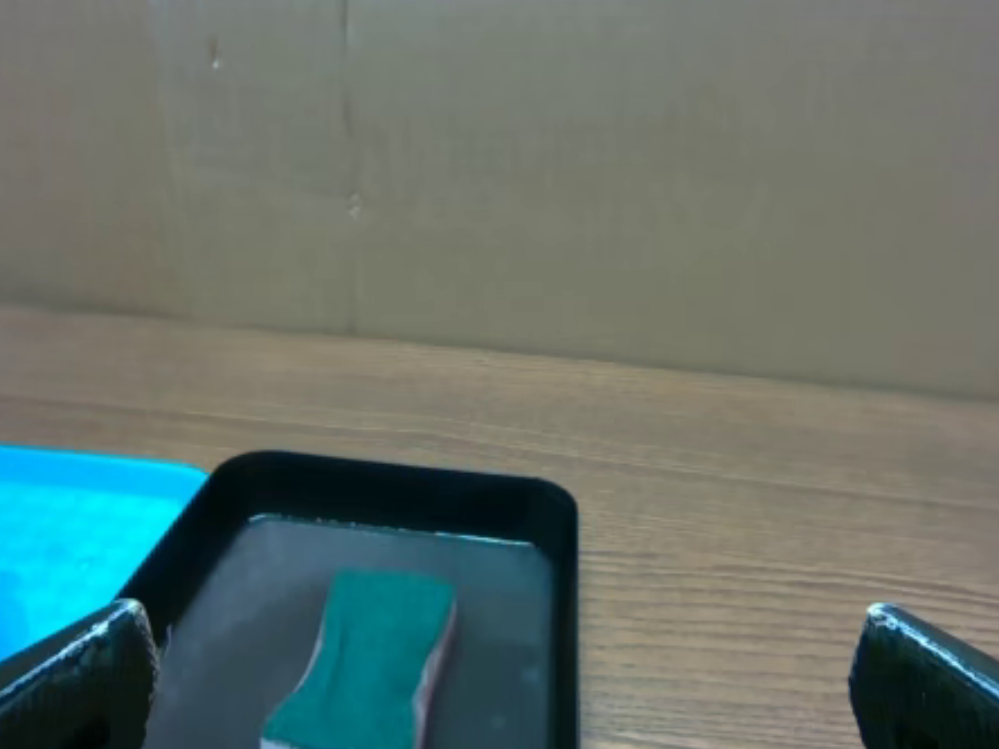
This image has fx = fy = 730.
| end effector aim correction toward the sponge located at (343, 734) | 0.055 metres left and 0.146 metres down |
| remaining stroke from the gripper tips to the sponge located at (343, 734) | 0.105 metres |
| forward reach from fingertips to the black tray located at (318, 511) | 0.259 metres |
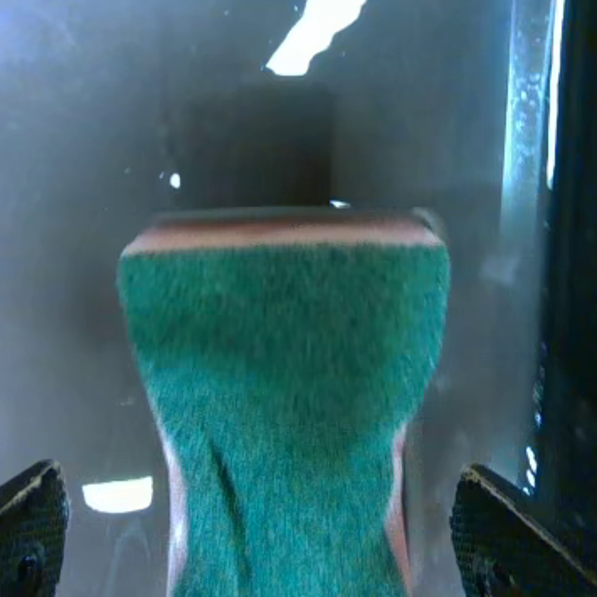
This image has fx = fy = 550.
| end effector aim correction toward the green sponge located at (286, 333) | 0.005 metres right and 0.028 metres up |
| remaining stroke from the gripper tips to the green sponge located at (286, 333) | 0.007 metres |
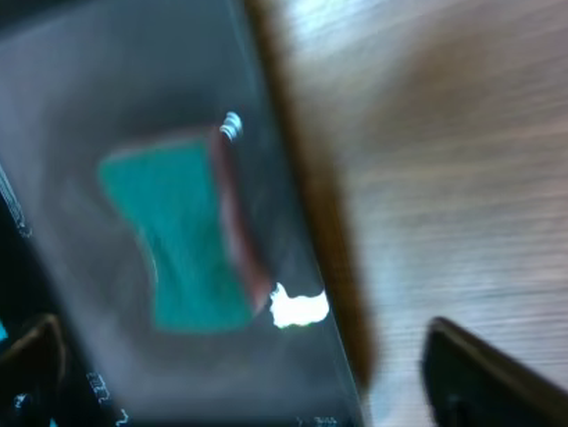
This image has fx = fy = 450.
| end effector aim correction toward the black tray located at (100, 59) | 0.068 metres left and 0.032 metres up |
| remaining stroke from the gripper tips to the sponge located at (165, 177) | 0.120 metres |
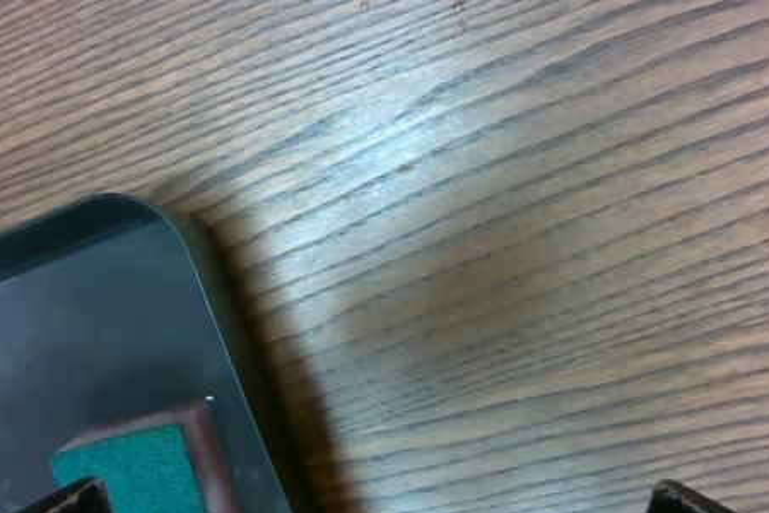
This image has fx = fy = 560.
| remaining stroke from the gripper tips to the black tray located at (64, 330) | 0.127 metres |
